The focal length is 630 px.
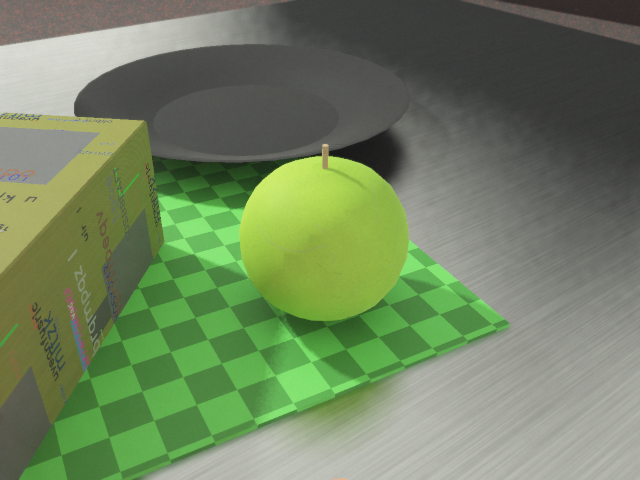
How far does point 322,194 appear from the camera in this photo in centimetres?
25.0

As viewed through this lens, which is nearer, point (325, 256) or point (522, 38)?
point (325, 256)

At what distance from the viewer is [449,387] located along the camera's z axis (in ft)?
0.84

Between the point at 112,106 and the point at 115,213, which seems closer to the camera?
the point at 115,213

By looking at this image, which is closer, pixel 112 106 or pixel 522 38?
pixel 112 106

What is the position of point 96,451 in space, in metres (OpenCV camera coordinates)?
(-0.080, 0.076, 0.226)

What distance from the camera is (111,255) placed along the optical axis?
27.5 centimetres

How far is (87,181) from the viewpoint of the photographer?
250mm

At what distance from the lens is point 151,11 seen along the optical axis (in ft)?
10.92

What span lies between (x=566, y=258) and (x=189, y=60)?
36.3 cm

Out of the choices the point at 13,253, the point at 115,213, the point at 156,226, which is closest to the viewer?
the point at 13,253

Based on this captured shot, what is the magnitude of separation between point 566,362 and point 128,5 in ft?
11.87

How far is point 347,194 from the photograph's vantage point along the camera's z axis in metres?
0.25

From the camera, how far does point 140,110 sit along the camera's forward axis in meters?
0.48

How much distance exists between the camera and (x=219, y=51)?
56.1 centimetres

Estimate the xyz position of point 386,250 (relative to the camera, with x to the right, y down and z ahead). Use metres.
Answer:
(0.027, 0.004, 0.255)

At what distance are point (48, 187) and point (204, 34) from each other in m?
0.49

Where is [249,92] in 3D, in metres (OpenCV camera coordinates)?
(-0.058, -0.122, 0.524)

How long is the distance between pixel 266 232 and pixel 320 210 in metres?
0.02

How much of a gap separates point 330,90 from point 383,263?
0.30m

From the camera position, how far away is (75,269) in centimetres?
24.4

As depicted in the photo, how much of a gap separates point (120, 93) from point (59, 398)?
30.7cm

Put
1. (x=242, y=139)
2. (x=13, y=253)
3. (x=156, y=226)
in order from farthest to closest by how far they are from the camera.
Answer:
(x=242, y=139)
(x=156, y=226)
(x=13, y=253)
